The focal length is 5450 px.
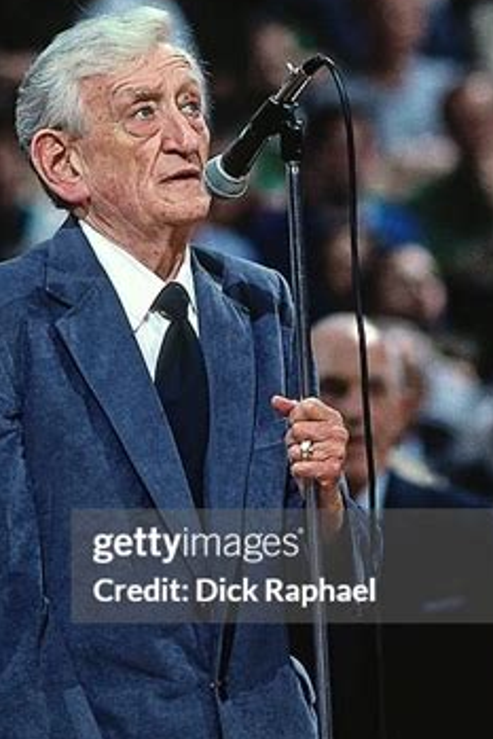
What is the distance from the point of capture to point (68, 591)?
4.97 meters

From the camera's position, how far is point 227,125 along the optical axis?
43.2 ft

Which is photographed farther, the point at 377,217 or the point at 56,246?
the point at 377,217

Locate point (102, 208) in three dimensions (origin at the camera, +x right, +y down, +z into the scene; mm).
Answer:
(-138, -154, 5212)

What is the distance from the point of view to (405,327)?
11.8 m

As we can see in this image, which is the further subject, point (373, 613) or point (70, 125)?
point (373, 613)

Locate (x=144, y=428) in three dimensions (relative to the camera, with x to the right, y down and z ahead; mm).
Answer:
(-93, 54, 4992)

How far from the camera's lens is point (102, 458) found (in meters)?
4.99

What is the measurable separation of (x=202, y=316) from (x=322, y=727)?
0.54m

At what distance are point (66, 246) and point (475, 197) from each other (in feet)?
28.4

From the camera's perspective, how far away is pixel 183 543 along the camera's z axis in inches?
197

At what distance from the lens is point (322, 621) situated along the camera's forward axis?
4.86 m

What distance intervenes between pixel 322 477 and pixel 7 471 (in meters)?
0.29

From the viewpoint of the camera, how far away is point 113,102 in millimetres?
5157

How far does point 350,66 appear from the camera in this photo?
14974 millimetres

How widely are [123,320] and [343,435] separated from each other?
0.32 metres

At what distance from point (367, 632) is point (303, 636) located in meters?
1.17

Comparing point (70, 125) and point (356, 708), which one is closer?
point (70, 125)

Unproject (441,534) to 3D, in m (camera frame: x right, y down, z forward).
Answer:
(0.25, 0.21, 7.06)

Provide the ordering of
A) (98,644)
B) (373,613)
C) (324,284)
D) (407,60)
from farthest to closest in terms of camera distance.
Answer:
(407,60)
(324,284)
(373,613)
(98,644)

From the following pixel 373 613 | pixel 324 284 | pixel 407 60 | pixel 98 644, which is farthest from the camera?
pixel 407 60

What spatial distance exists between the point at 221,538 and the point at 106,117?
1.38 feet

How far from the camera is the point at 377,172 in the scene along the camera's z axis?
45.9ft
